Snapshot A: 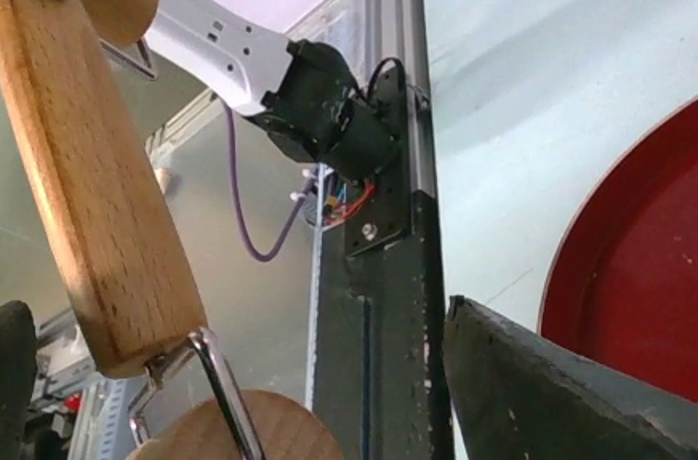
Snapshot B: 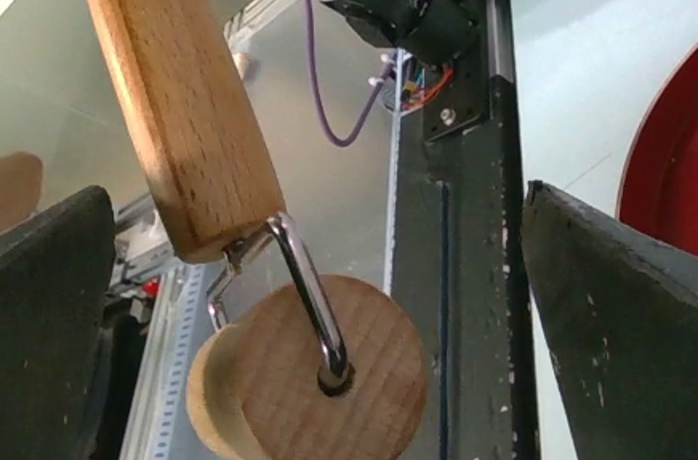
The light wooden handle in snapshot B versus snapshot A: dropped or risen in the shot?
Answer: Risen
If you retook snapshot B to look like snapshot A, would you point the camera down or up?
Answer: Up
